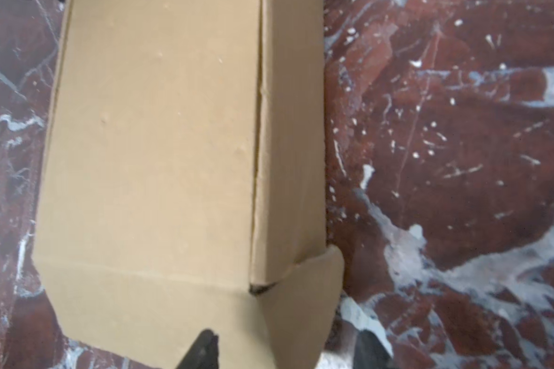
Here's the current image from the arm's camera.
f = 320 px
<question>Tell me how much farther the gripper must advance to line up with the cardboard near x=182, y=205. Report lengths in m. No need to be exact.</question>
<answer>About 0.04 m</answer>
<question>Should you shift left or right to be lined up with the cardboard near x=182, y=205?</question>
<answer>Left</answer>
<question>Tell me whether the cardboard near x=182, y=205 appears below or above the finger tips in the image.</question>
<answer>Above</answer>
